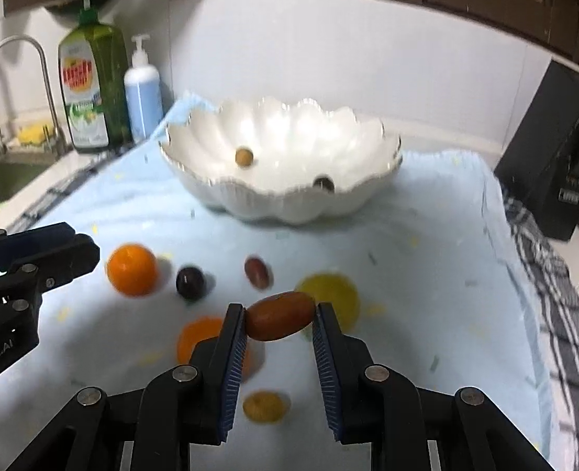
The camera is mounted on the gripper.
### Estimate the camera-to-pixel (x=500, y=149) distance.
46.7 centimeters.

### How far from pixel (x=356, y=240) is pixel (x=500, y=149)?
37.3 centimeters.

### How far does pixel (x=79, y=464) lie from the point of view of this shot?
3.9 centimeters.

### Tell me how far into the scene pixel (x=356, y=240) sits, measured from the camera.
32.0 centimeters.

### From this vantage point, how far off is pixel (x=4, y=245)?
11.7 centimeters.

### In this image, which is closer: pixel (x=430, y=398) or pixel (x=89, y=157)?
Pixel (x=430, y=398).

